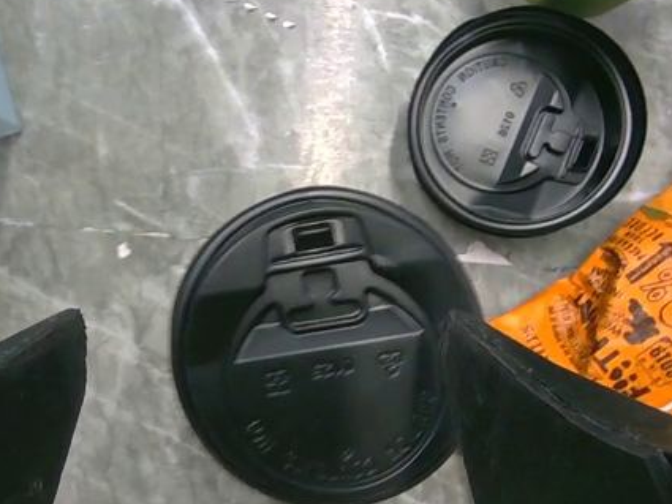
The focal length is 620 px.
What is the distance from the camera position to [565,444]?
0.09m

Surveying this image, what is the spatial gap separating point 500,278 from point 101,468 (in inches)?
7.89

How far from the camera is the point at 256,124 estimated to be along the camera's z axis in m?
0.28

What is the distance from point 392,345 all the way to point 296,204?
4.5 cm

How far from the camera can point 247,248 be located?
162 mm

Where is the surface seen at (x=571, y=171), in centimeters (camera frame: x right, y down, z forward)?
(9.7, -3.3, 26.6)

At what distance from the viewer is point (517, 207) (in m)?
0.27

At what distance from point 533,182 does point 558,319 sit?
5.9 centimetres

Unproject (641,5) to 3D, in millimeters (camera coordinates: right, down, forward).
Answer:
(141, -115, 299)

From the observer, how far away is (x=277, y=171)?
283 mm

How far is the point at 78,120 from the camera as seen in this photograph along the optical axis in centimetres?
27.6

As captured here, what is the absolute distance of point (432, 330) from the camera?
6.58 inches

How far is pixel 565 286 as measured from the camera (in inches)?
10.82

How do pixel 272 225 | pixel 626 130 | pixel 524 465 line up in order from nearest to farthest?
pixel 524 465
pixel 272 225
pixel 626 130

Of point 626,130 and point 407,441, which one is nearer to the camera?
point 407,441

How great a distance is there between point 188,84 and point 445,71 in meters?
0.11

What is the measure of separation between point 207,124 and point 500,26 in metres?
0.13

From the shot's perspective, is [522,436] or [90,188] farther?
[90,188]

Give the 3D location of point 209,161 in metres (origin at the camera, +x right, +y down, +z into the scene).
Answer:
(-0.058, -0.041, 0.280)

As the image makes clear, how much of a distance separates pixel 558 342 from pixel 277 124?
15.4 centimetres

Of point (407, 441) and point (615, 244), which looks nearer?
point (407, 441)

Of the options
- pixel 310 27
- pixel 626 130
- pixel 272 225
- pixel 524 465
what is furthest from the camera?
pixel 310 27

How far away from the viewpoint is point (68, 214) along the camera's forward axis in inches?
10.80
